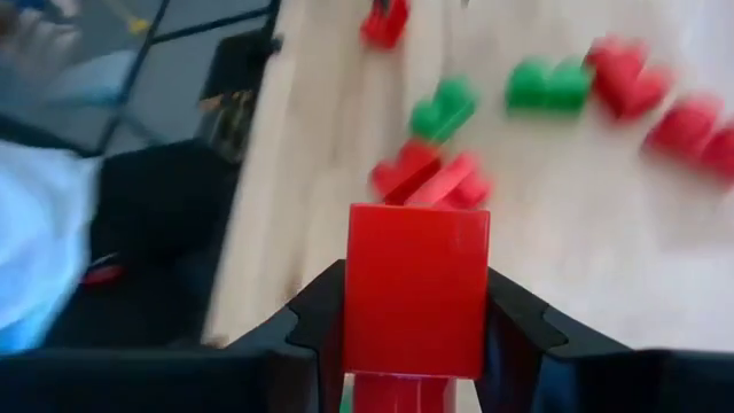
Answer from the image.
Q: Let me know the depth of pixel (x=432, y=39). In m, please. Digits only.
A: 0.403
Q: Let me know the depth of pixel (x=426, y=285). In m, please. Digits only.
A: 0.084
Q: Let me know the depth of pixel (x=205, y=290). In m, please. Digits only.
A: 0.369
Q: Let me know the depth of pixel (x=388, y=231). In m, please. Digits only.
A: 0.086
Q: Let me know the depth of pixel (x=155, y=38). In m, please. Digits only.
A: 2.368
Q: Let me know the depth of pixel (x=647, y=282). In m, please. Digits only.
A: 0.252
